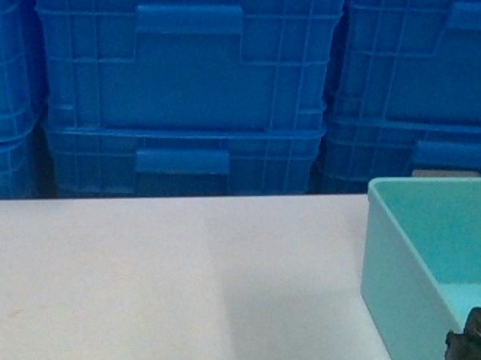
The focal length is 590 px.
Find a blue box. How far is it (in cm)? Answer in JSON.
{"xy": [99, 163], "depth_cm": 66.3}
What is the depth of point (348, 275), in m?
0.505
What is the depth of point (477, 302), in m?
0.467
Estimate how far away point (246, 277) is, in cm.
50.3
